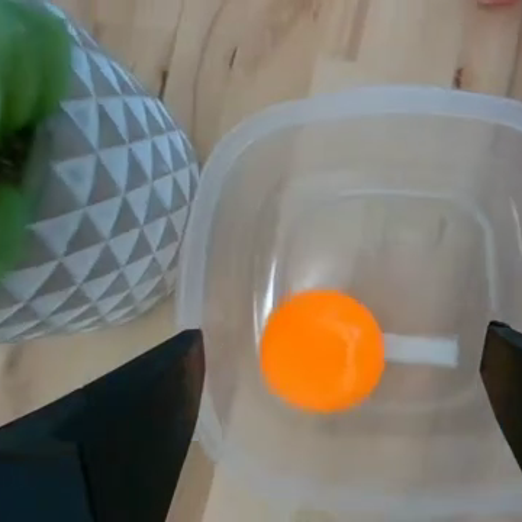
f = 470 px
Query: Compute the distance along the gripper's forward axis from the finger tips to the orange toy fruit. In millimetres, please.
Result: 64
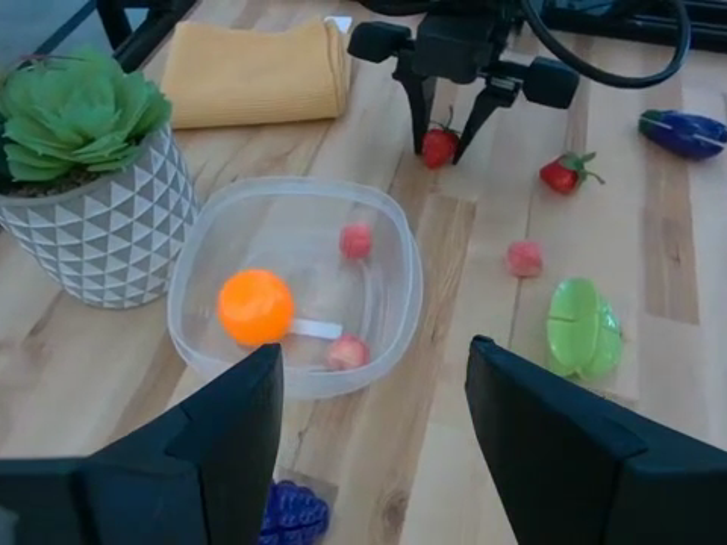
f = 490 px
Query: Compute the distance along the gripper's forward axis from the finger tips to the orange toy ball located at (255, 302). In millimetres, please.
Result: 209
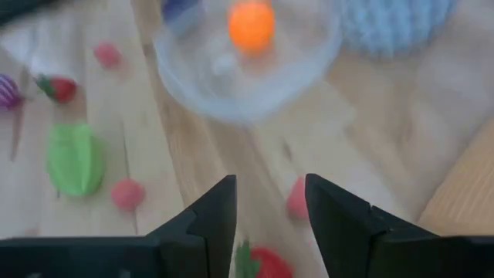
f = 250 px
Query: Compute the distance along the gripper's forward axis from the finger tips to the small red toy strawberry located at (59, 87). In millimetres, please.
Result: 221
